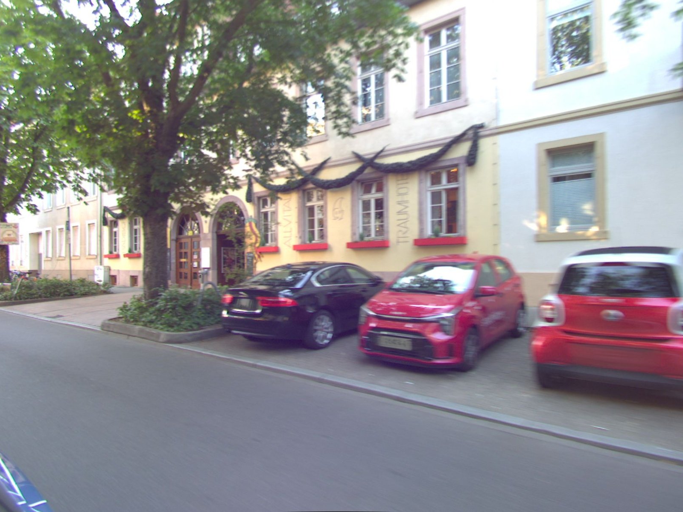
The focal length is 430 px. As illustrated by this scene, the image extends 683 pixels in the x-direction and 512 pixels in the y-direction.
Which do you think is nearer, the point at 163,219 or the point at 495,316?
the point at 495,316

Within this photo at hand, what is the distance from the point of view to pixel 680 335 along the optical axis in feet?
12.9

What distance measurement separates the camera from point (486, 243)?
10.8 m

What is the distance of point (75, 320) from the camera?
37.2ft

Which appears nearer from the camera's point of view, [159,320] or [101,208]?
[159,320]

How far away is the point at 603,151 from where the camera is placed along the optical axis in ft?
30.4

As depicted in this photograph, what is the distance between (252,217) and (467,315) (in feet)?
40.6

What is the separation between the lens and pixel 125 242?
23145 millimetres

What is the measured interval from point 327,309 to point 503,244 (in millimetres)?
5458

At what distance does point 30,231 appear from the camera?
109 ft

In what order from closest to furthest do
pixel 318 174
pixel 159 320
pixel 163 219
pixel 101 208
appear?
1. pixel 159 320
2. pixel 163 219
3. pixel 318 174
4. pixel 101 208

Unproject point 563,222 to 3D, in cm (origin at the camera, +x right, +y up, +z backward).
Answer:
(520, 76, -998)

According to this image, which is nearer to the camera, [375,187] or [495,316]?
[495,316]

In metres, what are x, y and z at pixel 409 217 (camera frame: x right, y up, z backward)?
(1.95, 1.08, -12.20)

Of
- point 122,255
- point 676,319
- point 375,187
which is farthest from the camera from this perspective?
point 122,255

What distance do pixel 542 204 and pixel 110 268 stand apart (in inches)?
900

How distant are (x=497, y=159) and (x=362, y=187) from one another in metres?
4.36

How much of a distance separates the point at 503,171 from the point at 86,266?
25.4 m

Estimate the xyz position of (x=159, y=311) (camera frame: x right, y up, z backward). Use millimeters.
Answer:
(-3809, -1139, -8950)

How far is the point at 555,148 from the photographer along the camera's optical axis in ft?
32.7

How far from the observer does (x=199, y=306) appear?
378 inches

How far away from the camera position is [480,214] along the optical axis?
10941 millimetres

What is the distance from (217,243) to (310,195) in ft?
18.2
